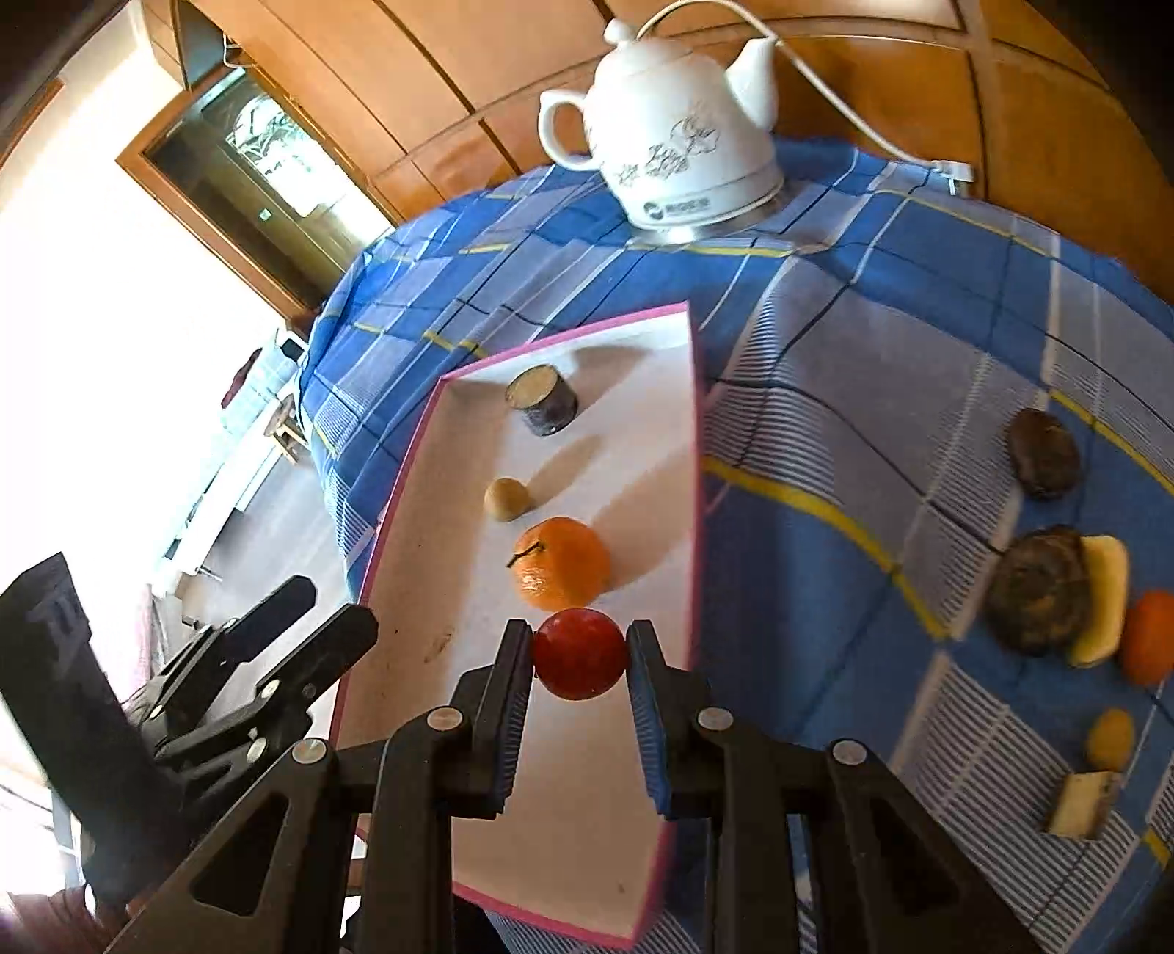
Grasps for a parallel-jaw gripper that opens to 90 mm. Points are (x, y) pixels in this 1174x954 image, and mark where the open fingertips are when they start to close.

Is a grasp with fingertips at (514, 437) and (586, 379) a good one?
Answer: Yes

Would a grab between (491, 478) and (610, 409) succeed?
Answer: No

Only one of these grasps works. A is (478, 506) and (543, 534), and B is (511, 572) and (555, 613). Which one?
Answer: A

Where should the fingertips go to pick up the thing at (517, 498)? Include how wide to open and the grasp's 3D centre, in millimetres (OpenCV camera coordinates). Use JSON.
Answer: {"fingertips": [[506, 551], [525, 468]], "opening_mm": 51, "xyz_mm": [-34, -2, 245]}

